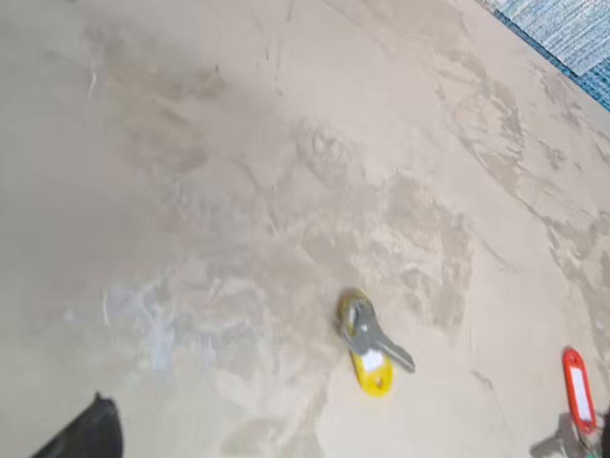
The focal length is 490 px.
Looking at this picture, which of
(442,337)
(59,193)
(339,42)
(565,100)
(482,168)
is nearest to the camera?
(59,193)

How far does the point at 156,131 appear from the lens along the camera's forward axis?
0.242 metres

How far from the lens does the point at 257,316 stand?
242 millimetres

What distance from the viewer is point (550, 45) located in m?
0.478

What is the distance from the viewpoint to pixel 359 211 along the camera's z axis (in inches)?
11.33

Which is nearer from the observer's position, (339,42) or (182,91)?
(182,91)

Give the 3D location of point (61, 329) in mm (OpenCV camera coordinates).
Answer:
(-90, 33, 205)

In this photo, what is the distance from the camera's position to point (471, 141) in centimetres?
35.8

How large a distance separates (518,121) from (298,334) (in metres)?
0.272

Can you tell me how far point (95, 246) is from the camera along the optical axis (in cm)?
21.7

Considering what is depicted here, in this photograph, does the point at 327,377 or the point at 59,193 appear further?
the point at 327,377

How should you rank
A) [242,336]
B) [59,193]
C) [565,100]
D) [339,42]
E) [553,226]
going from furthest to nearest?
1. [565,100]
2. [553,226]
3. [339,42]
4. [242,336]
5. [59,193]

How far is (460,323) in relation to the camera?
0.988ft

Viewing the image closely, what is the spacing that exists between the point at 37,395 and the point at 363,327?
0.141 metres

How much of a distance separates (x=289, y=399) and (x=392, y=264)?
3.59 inches

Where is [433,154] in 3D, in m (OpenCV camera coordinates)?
(0.090, -0.050, 0.333)

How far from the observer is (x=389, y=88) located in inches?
12.99

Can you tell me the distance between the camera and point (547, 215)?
37.8 centimetres

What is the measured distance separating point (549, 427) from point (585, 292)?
4.42 inches

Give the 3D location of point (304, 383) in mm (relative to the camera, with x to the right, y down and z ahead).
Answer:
(1, 65, 244)

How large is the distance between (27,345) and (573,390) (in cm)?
31.5

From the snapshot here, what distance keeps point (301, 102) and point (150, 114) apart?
88 mm
